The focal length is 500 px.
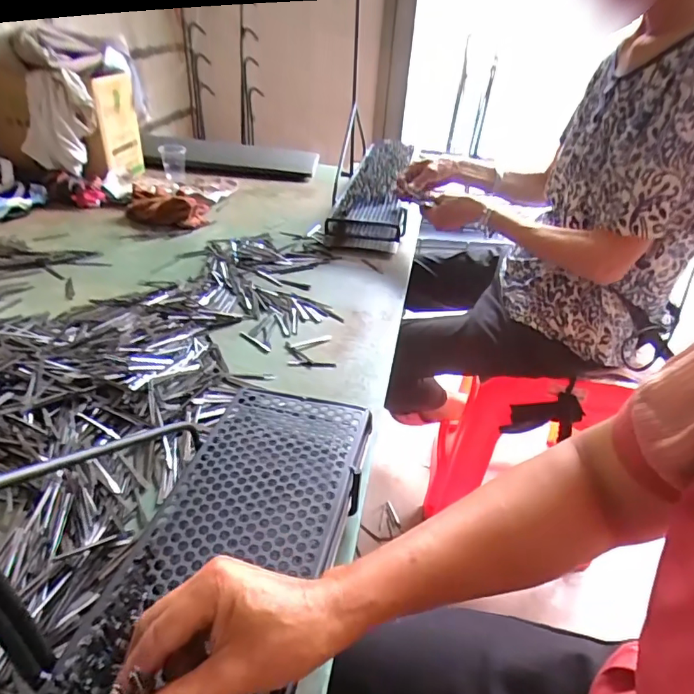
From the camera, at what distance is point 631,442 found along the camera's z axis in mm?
319

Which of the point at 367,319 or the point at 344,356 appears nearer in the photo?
the point at 344,356

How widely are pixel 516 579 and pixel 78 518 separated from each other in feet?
1.269

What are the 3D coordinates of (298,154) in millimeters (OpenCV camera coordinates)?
(-140, -555, 1436)

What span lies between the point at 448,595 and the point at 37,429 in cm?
46.4

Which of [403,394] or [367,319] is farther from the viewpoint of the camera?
[403,394]

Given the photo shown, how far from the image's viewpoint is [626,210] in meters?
0.698

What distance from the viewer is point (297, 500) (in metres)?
0.421

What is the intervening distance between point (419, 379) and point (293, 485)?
0.532 meters

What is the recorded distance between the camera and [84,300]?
811 millimetres

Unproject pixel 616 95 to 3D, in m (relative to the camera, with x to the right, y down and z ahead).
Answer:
(0.412, -0.385, 0.762)

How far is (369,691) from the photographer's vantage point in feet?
1.276

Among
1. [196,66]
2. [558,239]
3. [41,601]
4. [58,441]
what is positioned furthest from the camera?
[196,66]

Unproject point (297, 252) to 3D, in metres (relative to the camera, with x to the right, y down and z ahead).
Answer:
(-0.100, -0.192, 1.011)

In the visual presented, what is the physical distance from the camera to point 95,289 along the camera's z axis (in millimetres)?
851

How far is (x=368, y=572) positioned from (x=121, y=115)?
1.355 metres

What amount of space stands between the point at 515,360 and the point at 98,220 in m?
0.951

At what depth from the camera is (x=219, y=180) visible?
1.373 metres

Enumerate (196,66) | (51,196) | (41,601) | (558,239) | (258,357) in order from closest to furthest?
(41,601), (258,357), (558,239), (51,196), (196,66)

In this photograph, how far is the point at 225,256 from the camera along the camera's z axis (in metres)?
0.966

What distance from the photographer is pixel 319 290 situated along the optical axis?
2.858 ft

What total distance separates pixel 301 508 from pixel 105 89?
47.60 inches

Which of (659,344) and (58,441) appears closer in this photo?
(58,441)
